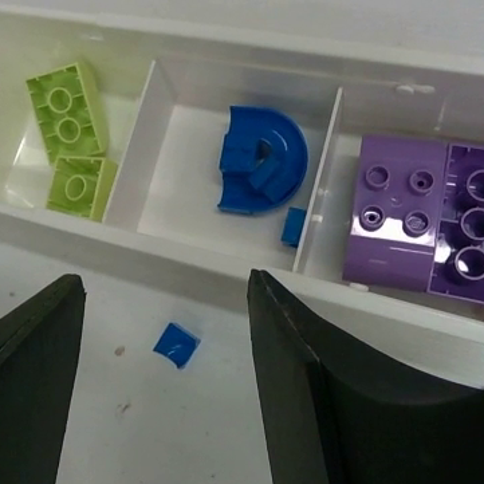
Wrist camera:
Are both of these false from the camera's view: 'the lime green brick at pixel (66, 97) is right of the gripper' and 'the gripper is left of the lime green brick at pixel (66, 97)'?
yes
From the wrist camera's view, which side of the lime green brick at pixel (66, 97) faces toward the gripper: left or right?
right
